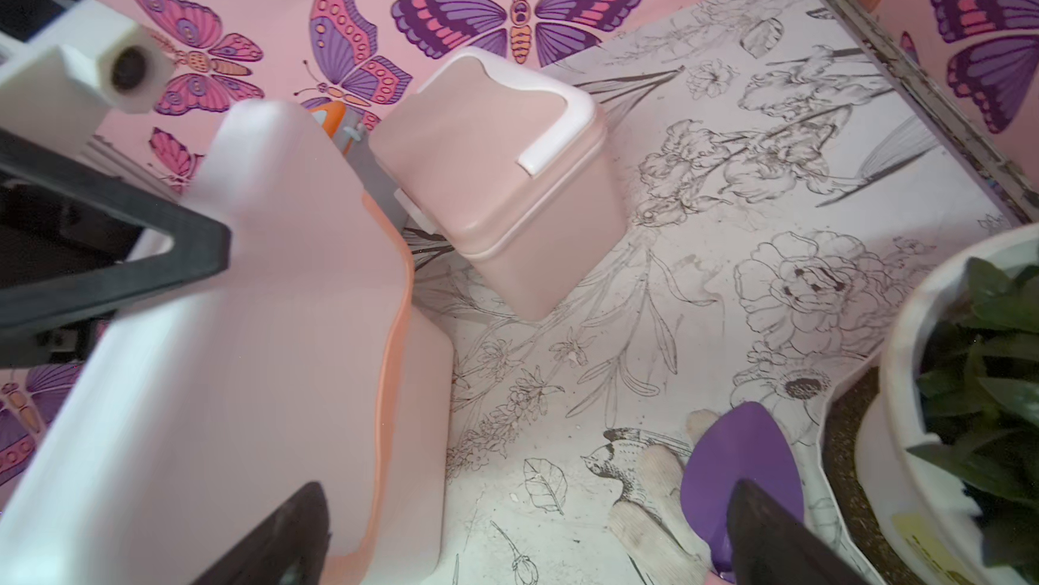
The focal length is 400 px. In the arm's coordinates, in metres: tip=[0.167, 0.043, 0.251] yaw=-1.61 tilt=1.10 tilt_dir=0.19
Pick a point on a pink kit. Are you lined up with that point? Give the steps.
Pink kit: pixel (493, 152)
Where the gripper would land, going straight down: (668, 546)
Gap right in the picture ~ -0.070 m
Gap up in the picture ~ 0.245 m
Picture right, in the arm's axes = (cos(yaw), sin(yaw)) = (cos(-1.61), sin(-1.61)) = (-0.039, -0.999)
Picture up, in the arm's axes = (-sin(yaw), cos(yaw)) = (0.999, -0.039)
Move = gap right * picture right + gap up * picture up = -0.070 * (-0.039, -0.999) + 0.245 * (0.999, -0.039) = (0.247, 0.060) m
Target = tip + move = (0.167, 0.043) + (0.247, 0.060) = (0.414, 0.103) m
Distance to move = sqrt(0.247**2 + 0.060**2) = 0.254 m
Lined up (within 0.02 m)? 0.254 >= 0.02, so no
